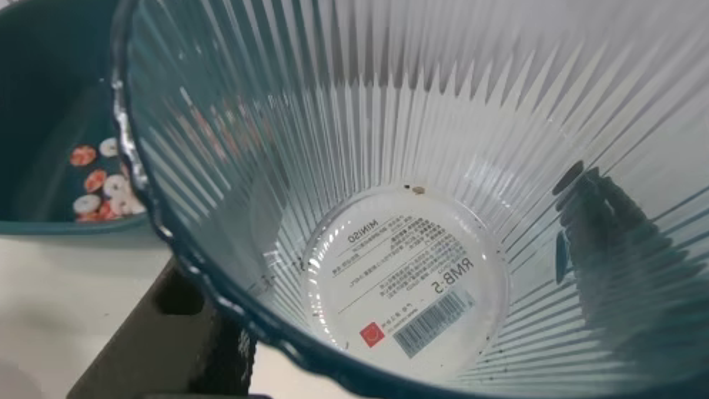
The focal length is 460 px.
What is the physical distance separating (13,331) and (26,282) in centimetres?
3.2

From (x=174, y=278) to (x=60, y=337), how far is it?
0.810ft

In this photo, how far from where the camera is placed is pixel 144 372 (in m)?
0.072

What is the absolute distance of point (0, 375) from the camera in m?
0.269

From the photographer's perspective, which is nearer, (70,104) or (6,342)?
(6,342)

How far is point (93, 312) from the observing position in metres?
0.287

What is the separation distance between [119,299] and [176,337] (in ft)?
0.807

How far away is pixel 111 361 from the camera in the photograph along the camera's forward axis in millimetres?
72

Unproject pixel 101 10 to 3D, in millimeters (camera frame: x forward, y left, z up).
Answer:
(353, 188, 141)

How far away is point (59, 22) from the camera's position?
34.9cm

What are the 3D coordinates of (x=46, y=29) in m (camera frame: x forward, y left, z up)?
(0.346, 0.224, 0.124)

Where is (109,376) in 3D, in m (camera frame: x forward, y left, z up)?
(0.070, 0.036, -0.026)

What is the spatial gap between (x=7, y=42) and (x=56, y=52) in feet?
0.097

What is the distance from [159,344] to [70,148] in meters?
0.341

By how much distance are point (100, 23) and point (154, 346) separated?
361 millimetres

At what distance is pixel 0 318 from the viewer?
0.948 ft

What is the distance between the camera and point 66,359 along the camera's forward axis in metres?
0.272

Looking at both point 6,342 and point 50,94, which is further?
point 50,94

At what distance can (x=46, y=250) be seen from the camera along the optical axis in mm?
315

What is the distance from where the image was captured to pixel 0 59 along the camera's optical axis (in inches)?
12.89
